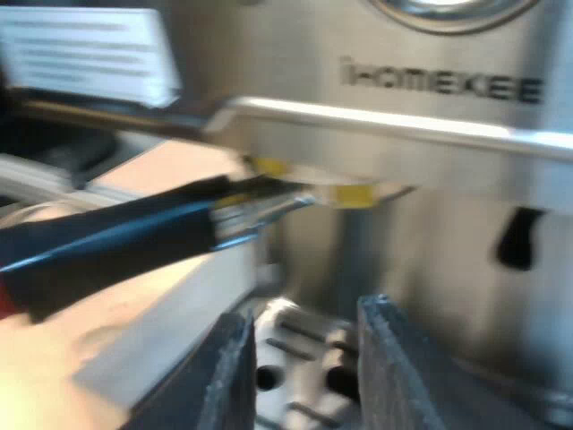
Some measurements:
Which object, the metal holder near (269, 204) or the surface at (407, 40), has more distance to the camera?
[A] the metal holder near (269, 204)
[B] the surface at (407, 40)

A

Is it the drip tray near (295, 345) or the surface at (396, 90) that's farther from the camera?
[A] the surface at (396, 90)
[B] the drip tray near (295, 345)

B

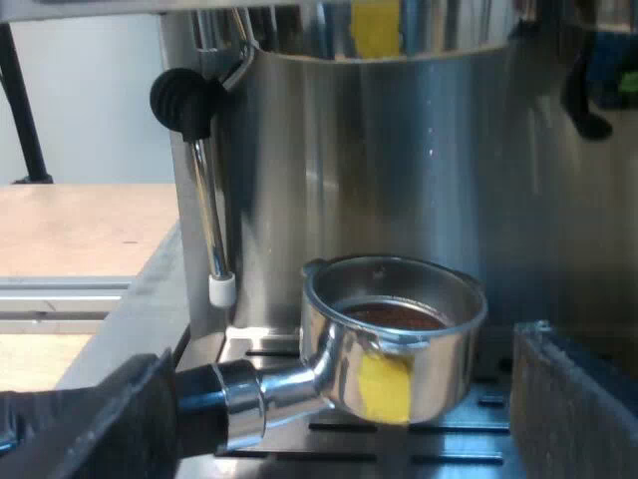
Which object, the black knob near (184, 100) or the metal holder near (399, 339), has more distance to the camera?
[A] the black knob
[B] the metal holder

A

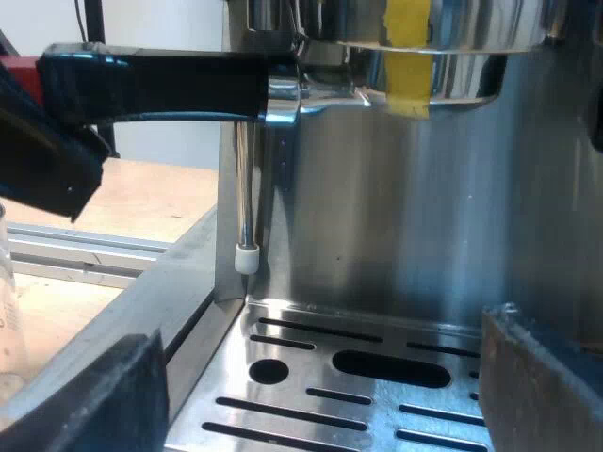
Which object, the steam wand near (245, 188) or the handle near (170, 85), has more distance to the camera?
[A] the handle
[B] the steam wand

B

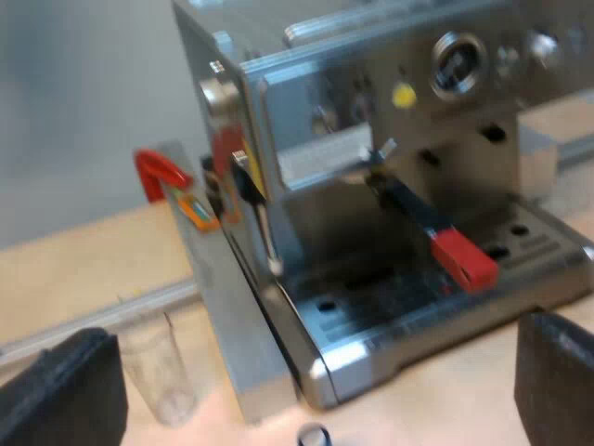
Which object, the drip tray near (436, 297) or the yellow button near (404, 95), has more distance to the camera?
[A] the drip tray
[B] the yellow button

A

